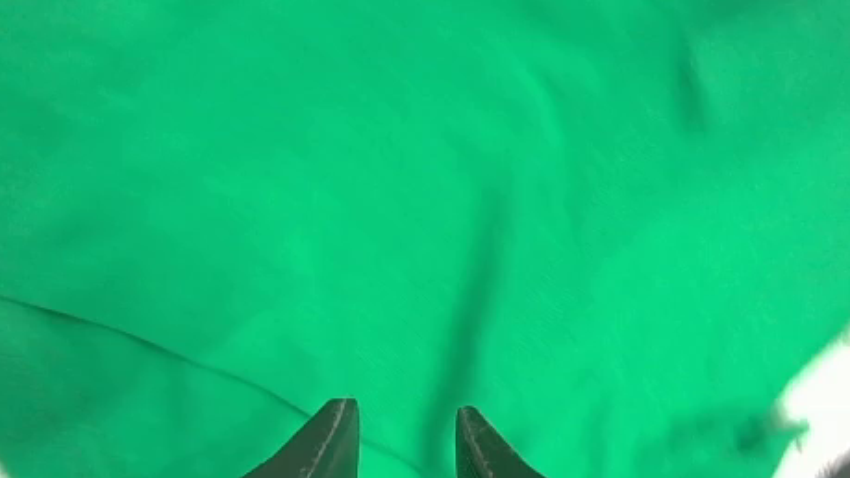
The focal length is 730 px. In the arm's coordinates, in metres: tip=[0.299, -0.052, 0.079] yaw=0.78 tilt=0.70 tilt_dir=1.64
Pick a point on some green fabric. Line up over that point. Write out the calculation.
Green fabric: pixel (206, 158)
Going straight down, the gripper lands at: (294, 324)
Gap right in the image ≈ -0.021 m
Gap up in the image ≈ 0.047 m
Image right, in the arm's axes = (cos(yaw), sin(yaw)) = (cos(0.78), sin(0.78)) = (0.711, 0.703)
Image up, in the arm's axes = (-sin(yaw), cos(yaw)) = (-0.703, 0.711)
Move = gap right × image right + gap up × image up = -0.021 × (0.711, 0.703) + 0.047 × (-0.703, 0.711) = (-0.048, 0.019) m
Goal = tip + move = (0.299, -0.052) + (-0.048, 0.019) = (0.251, -0.033) m
Distance to move = √((-0.048)² + 0.019²) = 0.052 m
Lined up before moving (within 0.02 m)? 0.052 ≥ 0.02, so no
